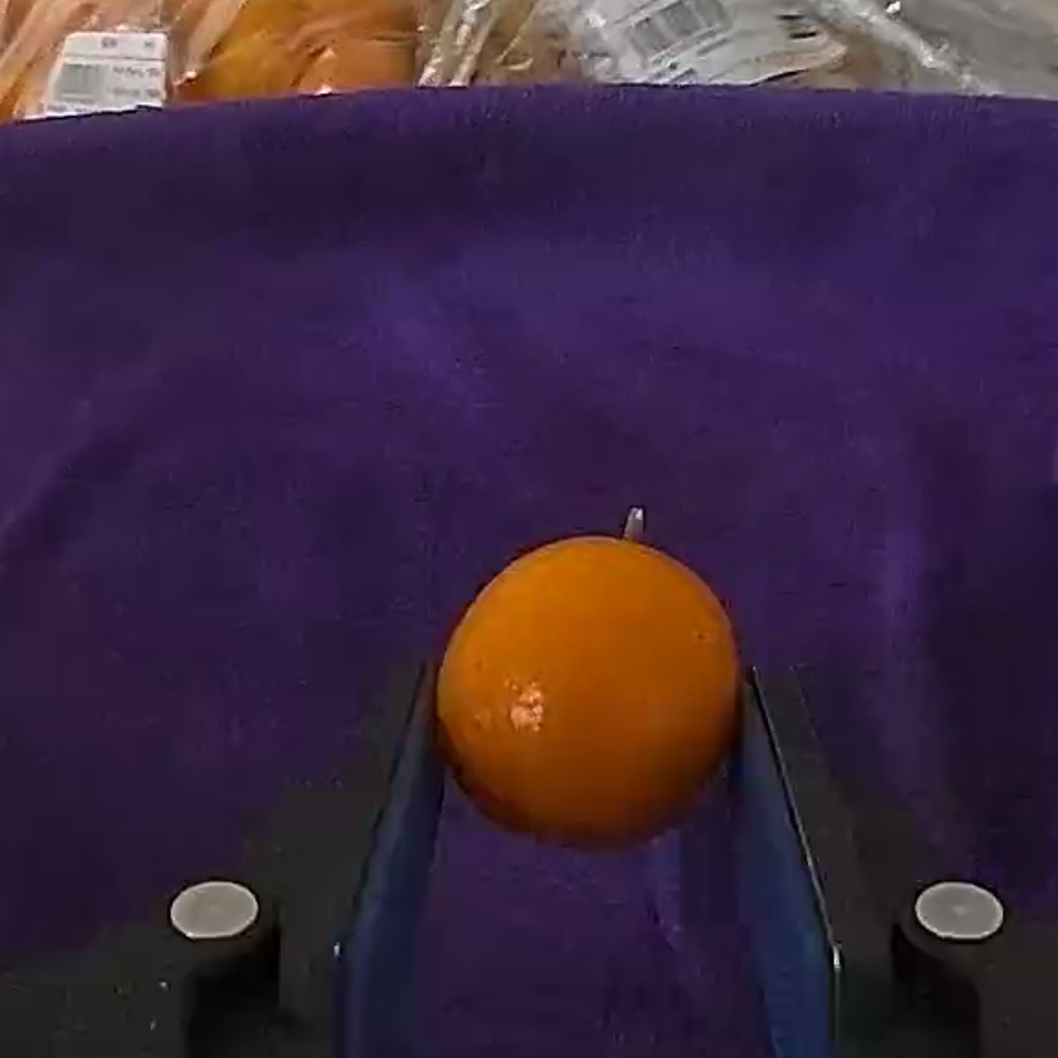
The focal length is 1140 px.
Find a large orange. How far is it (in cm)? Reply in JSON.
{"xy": [586, 673], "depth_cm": 10.2}
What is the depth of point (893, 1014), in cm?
6.9
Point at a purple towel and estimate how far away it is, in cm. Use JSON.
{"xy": [107, 441], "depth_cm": 23.0}
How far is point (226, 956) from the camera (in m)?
0.070
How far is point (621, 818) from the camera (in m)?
0.102
